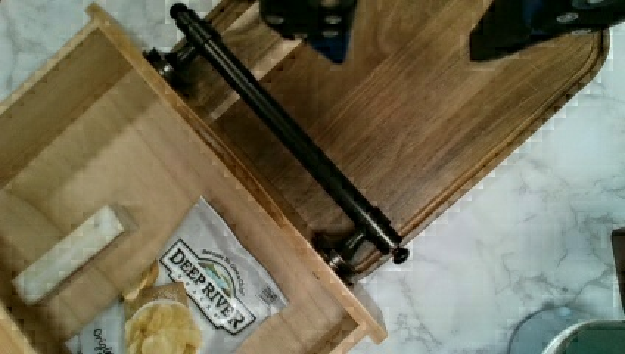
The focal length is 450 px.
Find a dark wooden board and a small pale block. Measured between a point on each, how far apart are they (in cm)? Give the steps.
Dark wooden board: at (442, 126), depth: about 45.0 cm
Small pale block: at (67, 255), depth: about 42.1 cm
Offset in the image plane: about 37.5 cm
Depth offset = 45.0 - 42.1 = 2.9 cm
Straight-line distance = sqrt(offset in the image plane^2 + depth offset^2) = sqrt(37.5^2 + 2.9^2) = 37.6 cm
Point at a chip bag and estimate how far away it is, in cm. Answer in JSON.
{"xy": [183, 294], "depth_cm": 41.0}
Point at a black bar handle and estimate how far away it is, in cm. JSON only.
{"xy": [295, 139], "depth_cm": 39.0}
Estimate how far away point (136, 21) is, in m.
0.498
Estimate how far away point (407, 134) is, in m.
0.453
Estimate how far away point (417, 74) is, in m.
0.456
